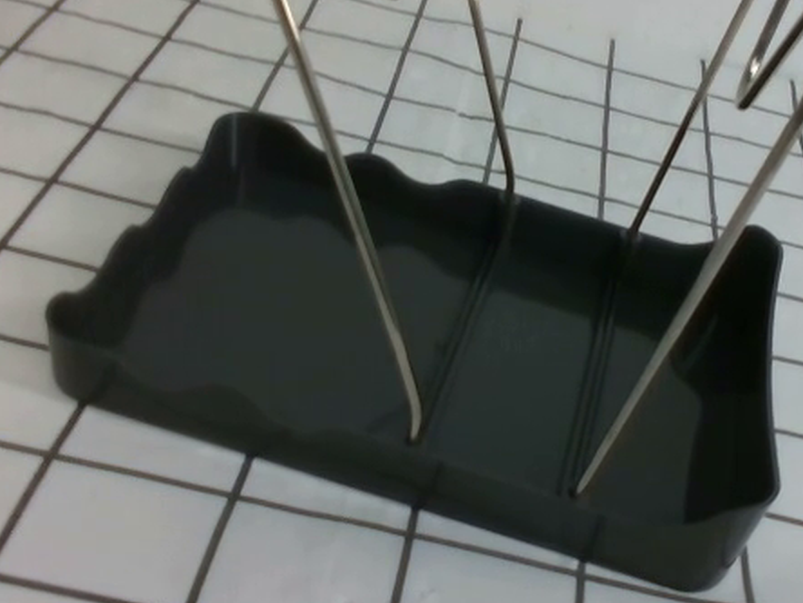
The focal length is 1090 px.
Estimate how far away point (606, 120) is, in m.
0.50
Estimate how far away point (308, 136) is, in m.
0.44
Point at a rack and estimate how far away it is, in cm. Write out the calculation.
Location: (283, 323)
Endpoints: (174, 180), (776, 264)
Span in the image = √((776 - 174)² + (264 - 180)²) = 608 px
True span ≈ 21.4 cm
Depth = focal length · true span / span in the image = 1090 · 21.4 / 608 = 38.4 cm
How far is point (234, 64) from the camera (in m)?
0.47
